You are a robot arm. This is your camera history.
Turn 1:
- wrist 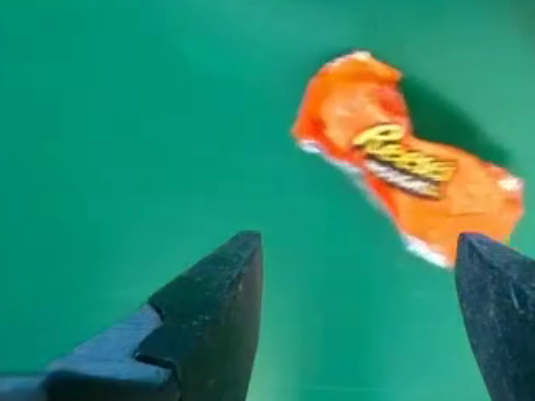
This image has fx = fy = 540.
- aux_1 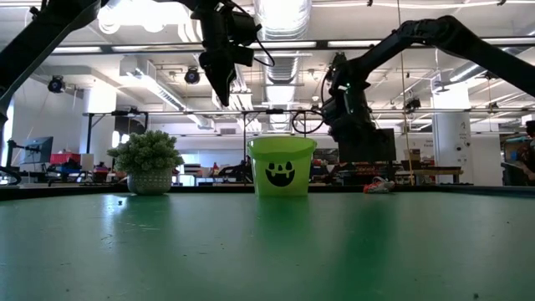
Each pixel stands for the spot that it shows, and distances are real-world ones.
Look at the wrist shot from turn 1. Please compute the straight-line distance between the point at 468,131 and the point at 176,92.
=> 3.7 inches
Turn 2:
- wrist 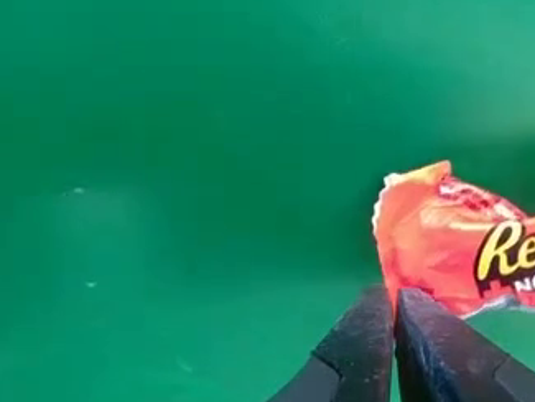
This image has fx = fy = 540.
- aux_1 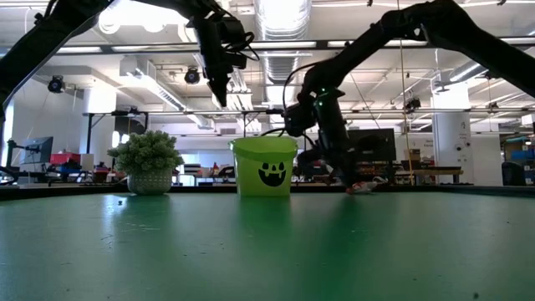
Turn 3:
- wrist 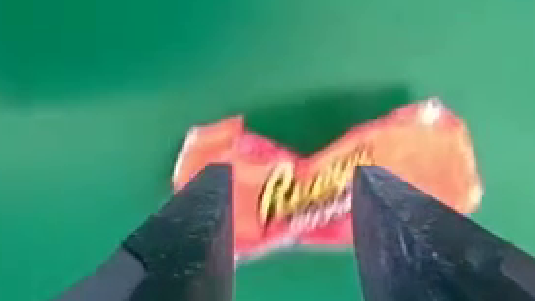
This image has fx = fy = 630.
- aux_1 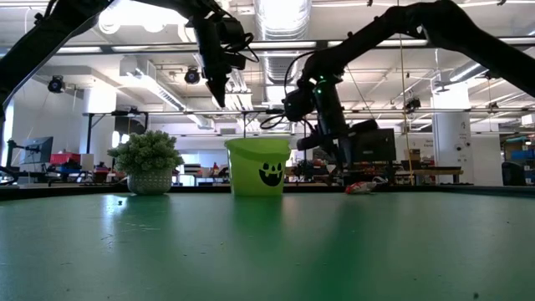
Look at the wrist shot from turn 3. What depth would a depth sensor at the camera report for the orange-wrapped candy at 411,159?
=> 6.4 inches
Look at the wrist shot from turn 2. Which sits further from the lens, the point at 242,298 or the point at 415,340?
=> the point at 242,298
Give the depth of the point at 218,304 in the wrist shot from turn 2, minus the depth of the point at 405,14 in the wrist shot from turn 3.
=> -1.8 inches
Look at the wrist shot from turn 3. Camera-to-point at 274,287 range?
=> 7.3 inches
